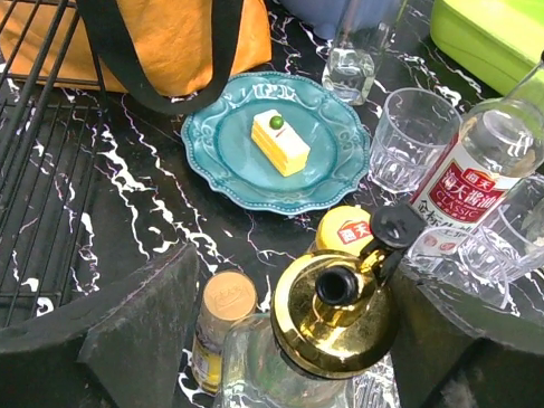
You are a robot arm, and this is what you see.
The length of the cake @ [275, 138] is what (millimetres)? 74 millimeters
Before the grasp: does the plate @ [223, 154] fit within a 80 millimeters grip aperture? No
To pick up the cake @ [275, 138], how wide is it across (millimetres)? 40 millimeters
